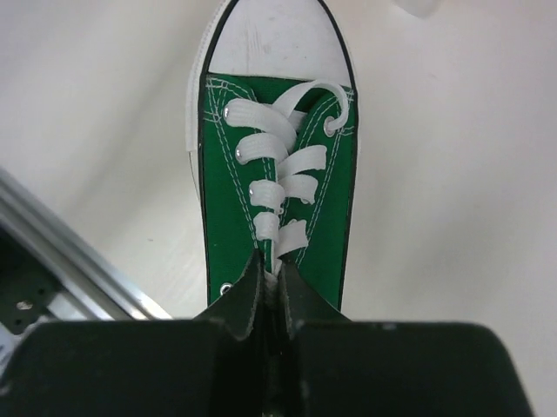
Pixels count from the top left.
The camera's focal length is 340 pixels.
- How far is the point at <542, 76> from me, looking through this camera? Tell me briefly.
- Somewhere near 30.7 cm.
- What's the distance from my viewpoint to the point at <87, 274>? Tell me briefly.
- Somewhere near 35.3 cm.
- Which one is deeper in the image, the point at <100, 29> or the point at <390, 211>? Answer in a sentence.
- The point at <100, 29> is the farther one.
- Check: the point at <305, 217> nearer than 10 cm to camera?
- No.
- How far from the point at <390, 211> is the point at <94, 52>? Answer in a sentence.
- I'd say 35.3 cm.
- Is the point at <150, 71> at less than 20 cm from the camera?
- No.
- Is the point at <94, 52> less than 80 cm away from where the picture was taken?
- Yes.
